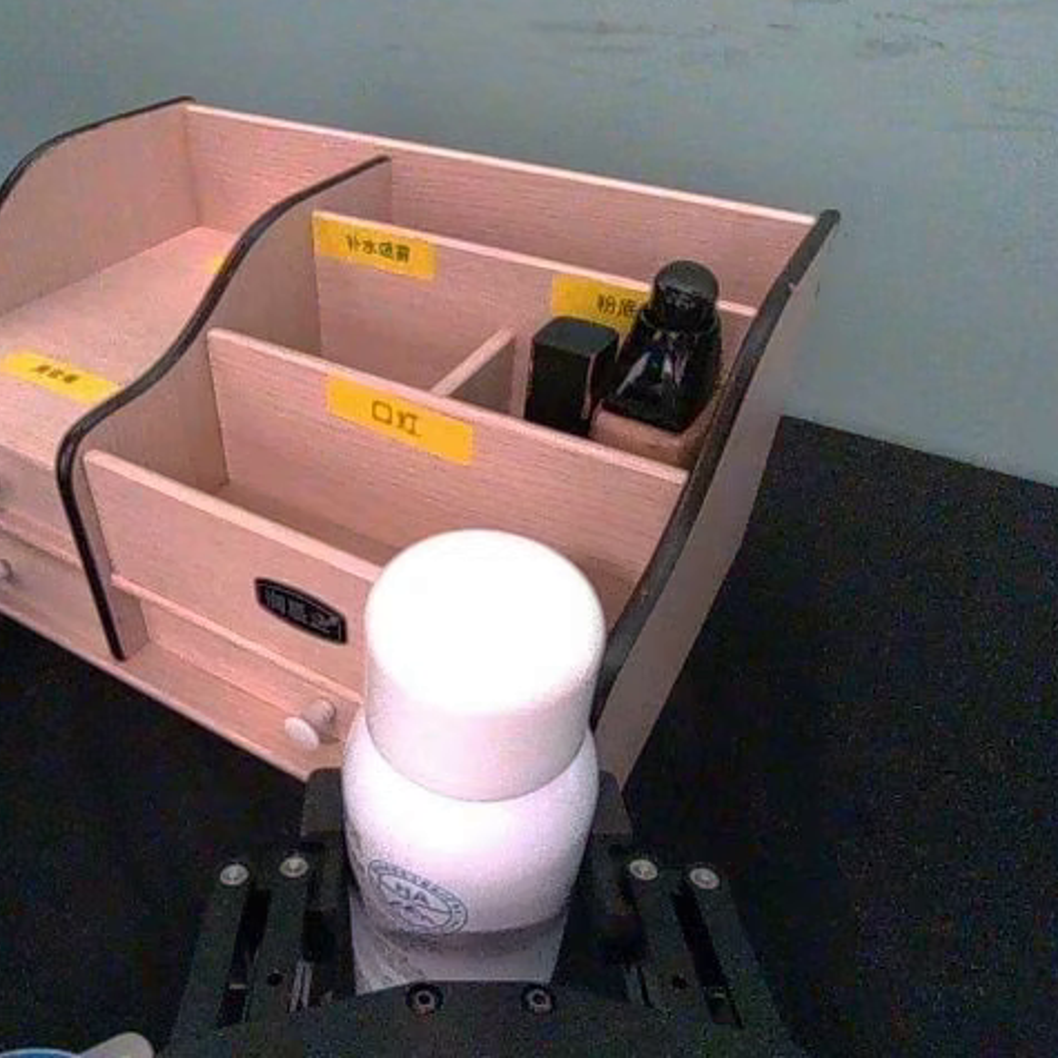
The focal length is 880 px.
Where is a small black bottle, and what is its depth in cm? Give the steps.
Location: (667, 368)
Endpoints: (648, 422), (702, 266)
Size in the image = √((702 - 648)² + (422 - 266)²) = 165 px
Real size ≈ 4.2 cm
Depth = focal length × real size / size in the image = 880 × 4.2 / 165 = 22.4 cm
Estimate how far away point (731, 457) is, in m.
0.24
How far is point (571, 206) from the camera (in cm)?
31.2
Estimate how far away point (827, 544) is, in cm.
36.2
